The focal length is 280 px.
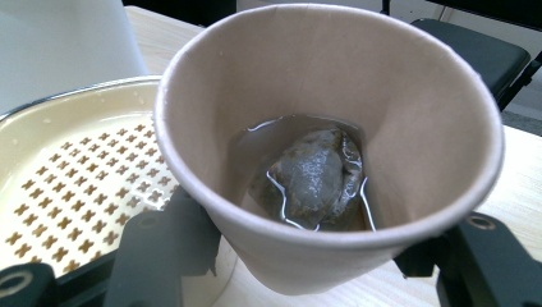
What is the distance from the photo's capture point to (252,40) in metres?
0.088

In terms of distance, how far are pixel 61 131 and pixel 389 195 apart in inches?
8.44

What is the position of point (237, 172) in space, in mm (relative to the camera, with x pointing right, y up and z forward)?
(-15, -8, 123)

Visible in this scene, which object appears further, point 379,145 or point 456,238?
point 379,145

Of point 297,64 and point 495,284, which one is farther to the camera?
point 297,64

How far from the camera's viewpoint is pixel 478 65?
0.869 metres

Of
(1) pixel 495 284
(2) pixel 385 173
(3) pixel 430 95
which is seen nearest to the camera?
(1) pixel 495 284

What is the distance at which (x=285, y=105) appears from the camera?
0.397ft

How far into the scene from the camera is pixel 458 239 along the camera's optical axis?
63 millimetres

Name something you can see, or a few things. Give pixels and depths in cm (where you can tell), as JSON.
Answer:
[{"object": "wet tea bag", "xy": [313, 186]}, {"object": "cup", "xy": [320, 83], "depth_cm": 10.9}]

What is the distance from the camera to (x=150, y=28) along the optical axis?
53.4 centimetres

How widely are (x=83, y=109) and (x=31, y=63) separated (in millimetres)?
123

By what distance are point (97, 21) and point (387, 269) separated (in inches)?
14.19

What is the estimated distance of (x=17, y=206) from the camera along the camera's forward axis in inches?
6.38

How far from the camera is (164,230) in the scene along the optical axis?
0.212 feet

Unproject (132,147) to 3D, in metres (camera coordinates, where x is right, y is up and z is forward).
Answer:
(-0.095, 0.004, 0.190)

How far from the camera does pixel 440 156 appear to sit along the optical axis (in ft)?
0.243
